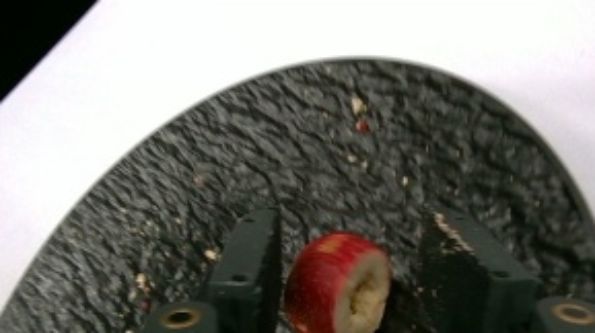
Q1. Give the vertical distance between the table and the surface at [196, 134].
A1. 2.3 cm

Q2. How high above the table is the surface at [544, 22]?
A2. 0.0 cm

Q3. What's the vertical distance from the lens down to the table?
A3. 12.0 cm

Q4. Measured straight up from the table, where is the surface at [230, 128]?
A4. 2.1 cm

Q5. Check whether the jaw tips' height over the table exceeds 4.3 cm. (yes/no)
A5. no

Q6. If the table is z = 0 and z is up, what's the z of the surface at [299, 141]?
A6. 1.7 cm

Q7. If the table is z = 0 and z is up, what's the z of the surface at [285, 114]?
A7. 2.0 cm

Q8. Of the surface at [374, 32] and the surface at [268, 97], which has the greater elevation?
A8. the surface at [268, 97]

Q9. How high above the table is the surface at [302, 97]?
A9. 2.1 cm

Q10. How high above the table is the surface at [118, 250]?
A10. 1.6 cm

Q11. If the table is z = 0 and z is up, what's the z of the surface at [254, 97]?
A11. 2.4 cm

